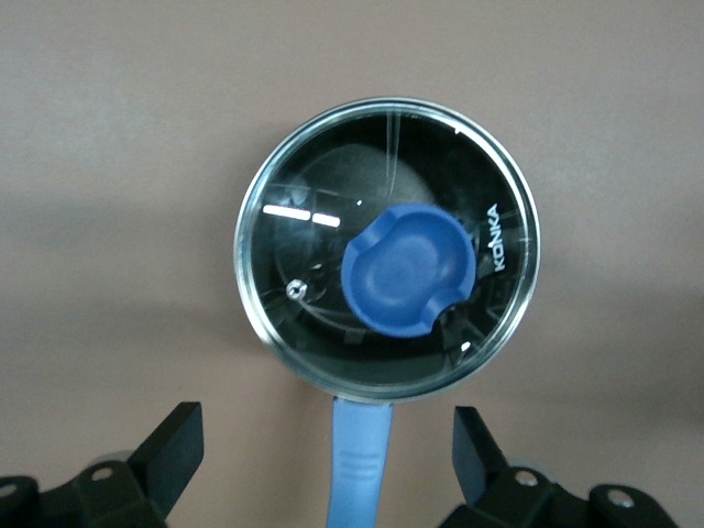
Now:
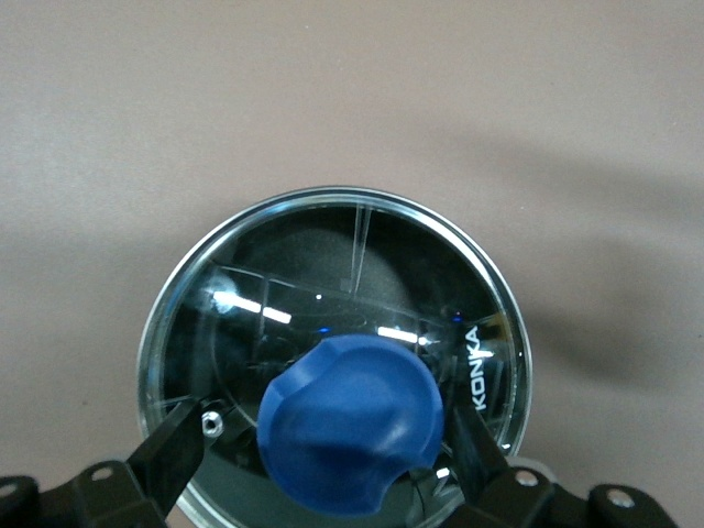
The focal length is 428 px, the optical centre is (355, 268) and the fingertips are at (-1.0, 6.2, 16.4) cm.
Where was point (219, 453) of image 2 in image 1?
[300, 324]
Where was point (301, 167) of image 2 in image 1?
[335, 90]
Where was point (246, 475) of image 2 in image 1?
[322, 341]
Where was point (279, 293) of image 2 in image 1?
[326, 201]
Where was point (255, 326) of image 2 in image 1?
[309, 231]
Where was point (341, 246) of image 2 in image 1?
[375, 158]
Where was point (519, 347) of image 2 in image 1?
[532, 234]
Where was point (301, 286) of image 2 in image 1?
[344, 194]
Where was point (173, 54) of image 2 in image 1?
out of view
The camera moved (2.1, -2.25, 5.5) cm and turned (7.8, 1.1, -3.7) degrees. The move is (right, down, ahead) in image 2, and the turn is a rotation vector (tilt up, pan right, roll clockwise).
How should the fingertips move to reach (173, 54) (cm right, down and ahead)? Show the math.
In image 1: out of view, so can't triangulate
Depth: about 25.7 cm
Right of the camera: about -11.1 cm
Down from the camera: about -13.0 cm
Offset = (right, down, depth) - fingertips = (-11.1, -13.0, 25.7) - (-1.0, 6.2, 16.4) = (-10.1, -19.2, 9.3) cm
Between the fingers? no
